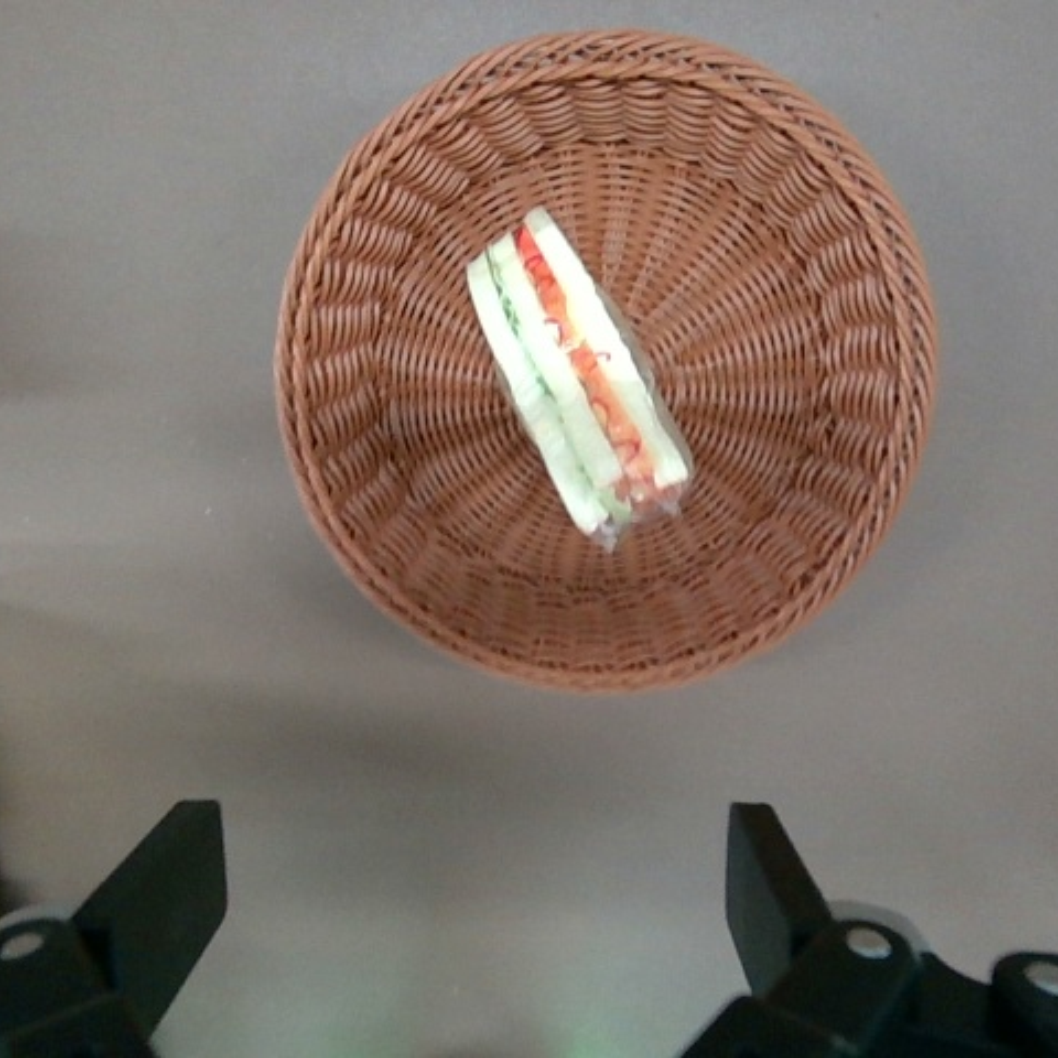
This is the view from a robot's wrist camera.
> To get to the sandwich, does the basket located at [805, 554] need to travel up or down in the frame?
Up.
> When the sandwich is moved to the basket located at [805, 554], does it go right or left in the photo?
Right.
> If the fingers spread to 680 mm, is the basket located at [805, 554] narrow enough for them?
Yes.
